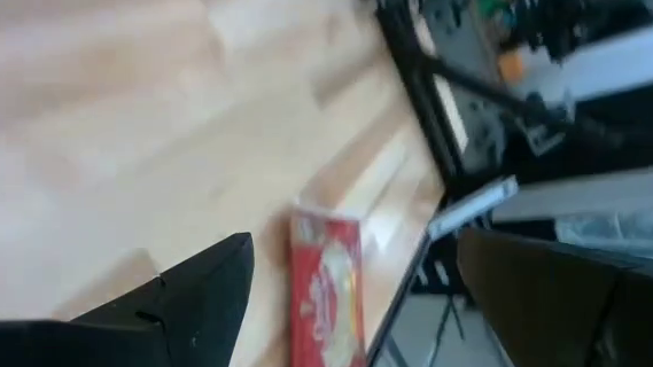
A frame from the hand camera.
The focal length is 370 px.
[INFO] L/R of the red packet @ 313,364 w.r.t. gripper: left
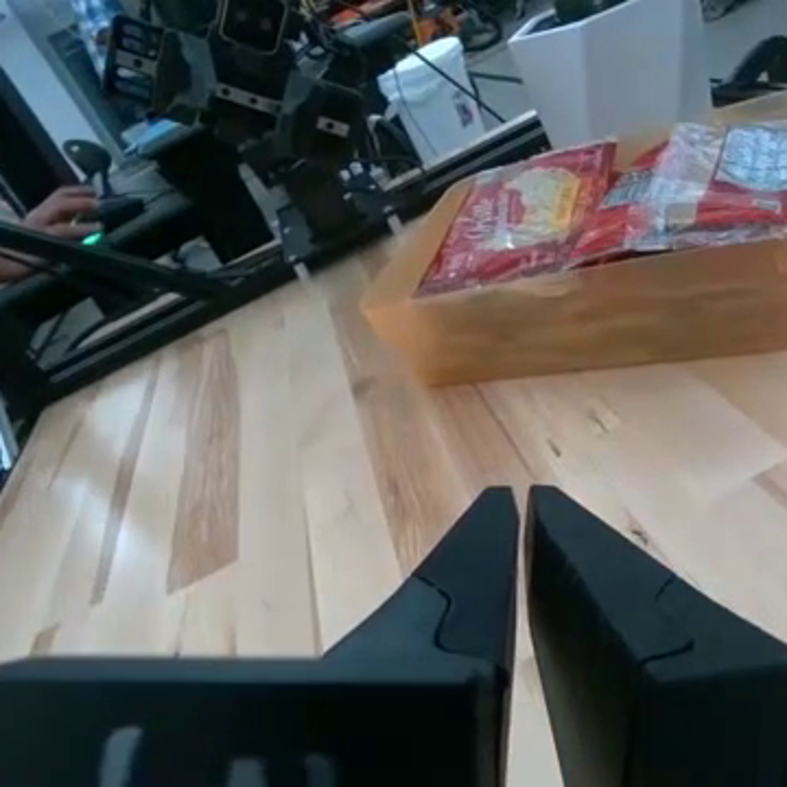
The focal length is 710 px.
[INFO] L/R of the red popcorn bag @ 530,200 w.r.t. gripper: right
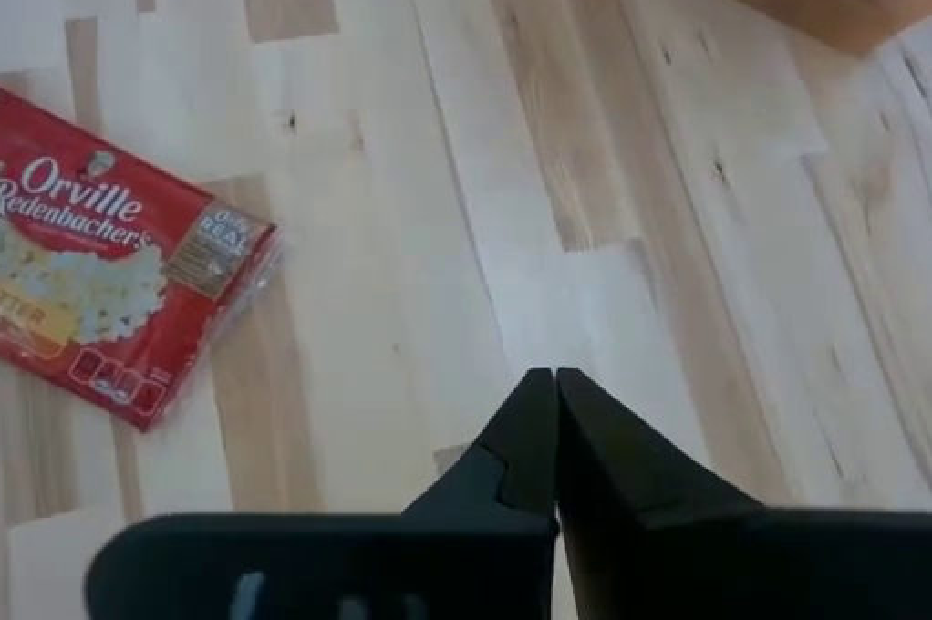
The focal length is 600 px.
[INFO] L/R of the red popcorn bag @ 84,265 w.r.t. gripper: left
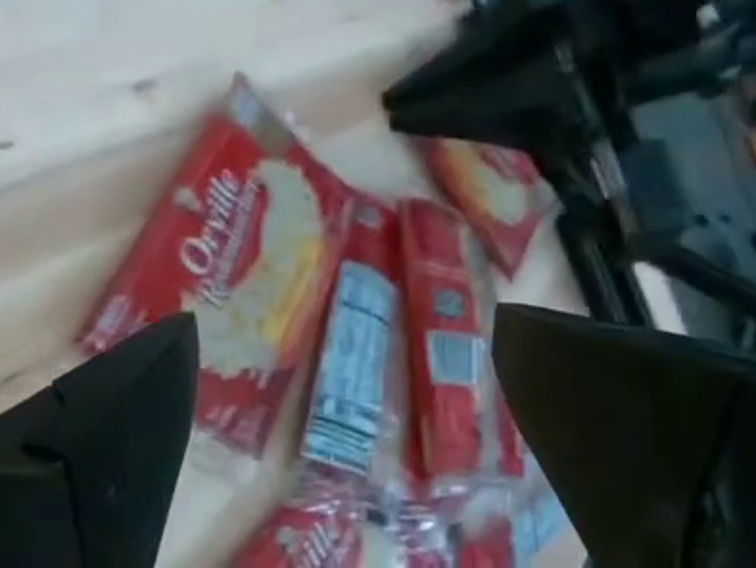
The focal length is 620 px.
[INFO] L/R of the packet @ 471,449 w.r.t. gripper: right
